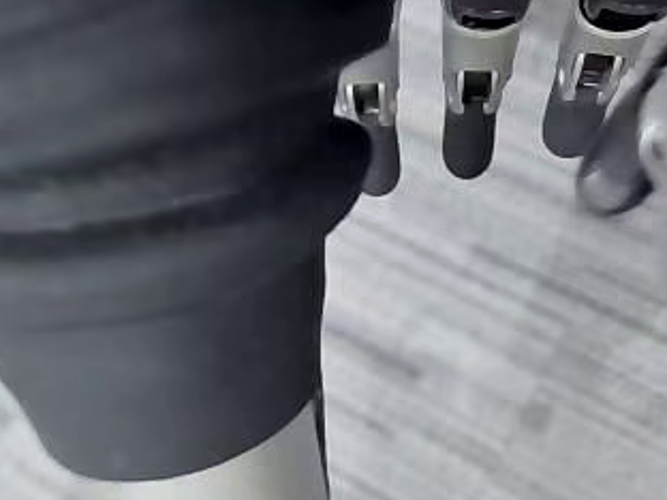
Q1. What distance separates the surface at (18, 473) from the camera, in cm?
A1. That's 90 centimetres.

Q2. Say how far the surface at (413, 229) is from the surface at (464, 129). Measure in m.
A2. It's about 0.44 metres.

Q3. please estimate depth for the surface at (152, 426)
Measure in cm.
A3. It's about 6 centimetres away.

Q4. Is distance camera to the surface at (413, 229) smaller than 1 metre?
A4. Yes.

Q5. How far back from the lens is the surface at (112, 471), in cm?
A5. Depth: 7 centimetres.

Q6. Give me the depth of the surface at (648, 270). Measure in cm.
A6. Estimated at 54 centimetres.

